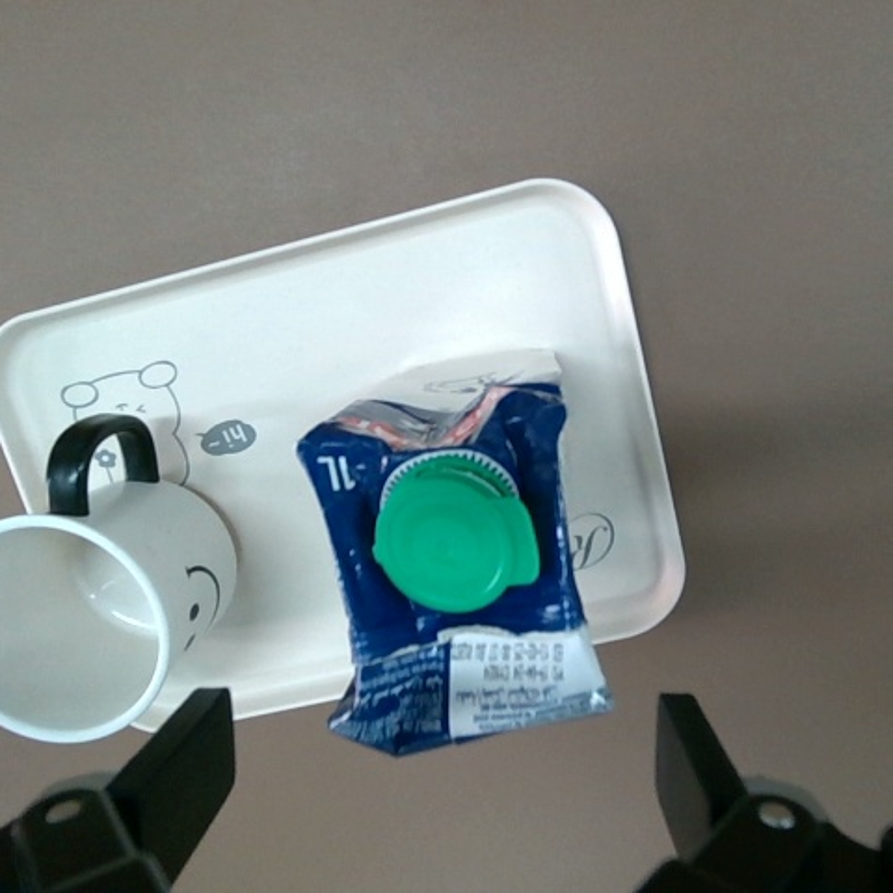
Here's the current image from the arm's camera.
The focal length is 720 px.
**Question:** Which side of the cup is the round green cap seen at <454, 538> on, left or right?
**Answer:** right

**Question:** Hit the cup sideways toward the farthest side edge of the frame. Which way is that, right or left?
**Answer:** right

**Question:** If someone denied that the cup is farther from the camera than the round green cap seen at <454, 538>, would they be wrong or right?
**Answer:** wrong

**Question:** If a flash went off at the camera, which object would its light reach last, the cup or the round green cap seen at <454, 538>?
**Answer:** the cup

